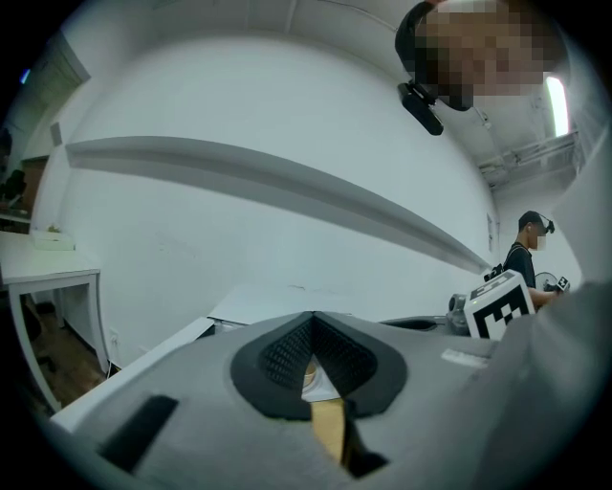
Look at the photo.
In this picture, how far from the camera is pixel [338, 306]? 17.7 inches
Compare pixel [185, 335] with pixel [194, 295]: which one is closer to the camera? pixel [185, 335]
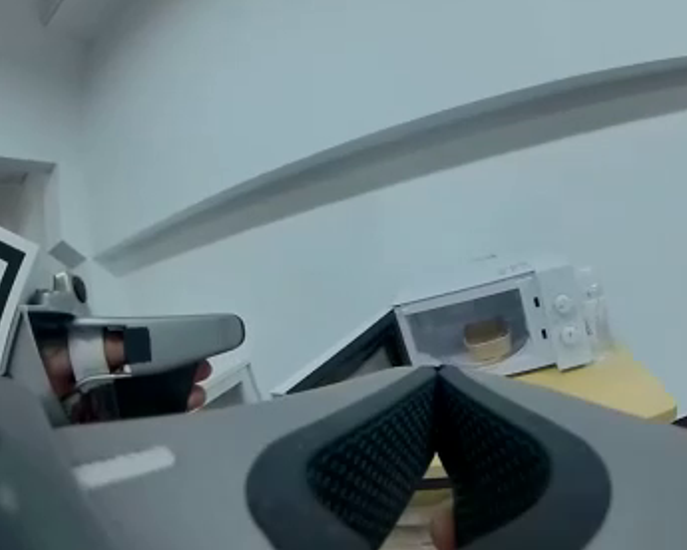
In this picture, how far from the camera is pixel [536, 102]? 29.6 inches
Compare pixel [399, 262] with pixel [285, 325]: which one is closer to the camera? pixel [399, 262]
